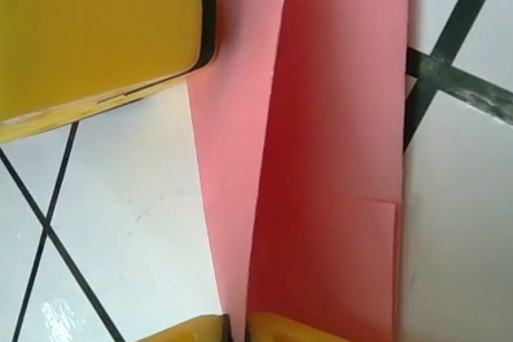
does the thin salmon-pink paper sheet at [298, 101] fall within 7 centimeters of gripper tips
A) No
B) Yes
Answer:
B) Yes
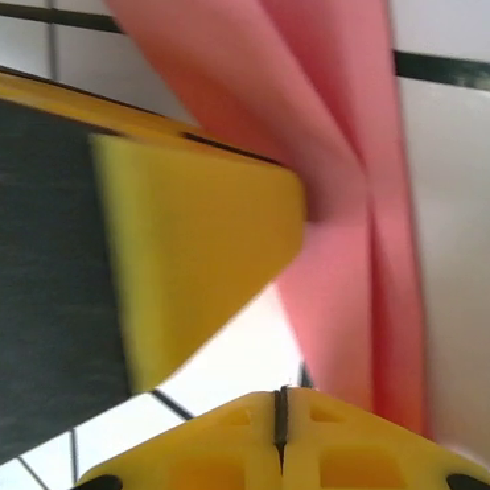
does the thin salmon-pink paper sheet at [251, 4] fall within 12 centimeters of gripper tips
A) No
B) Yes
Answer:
B) Yes
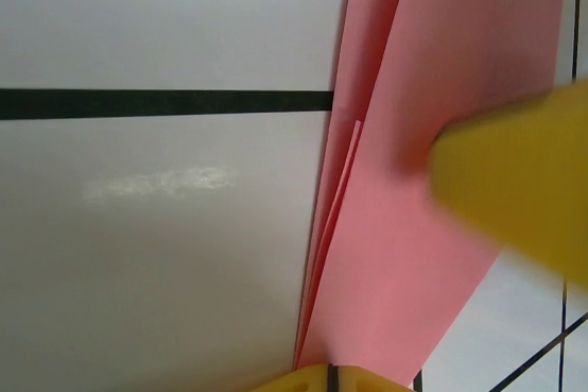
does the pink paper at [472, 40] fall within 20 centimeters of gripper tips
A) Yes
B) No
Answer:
A) Yes
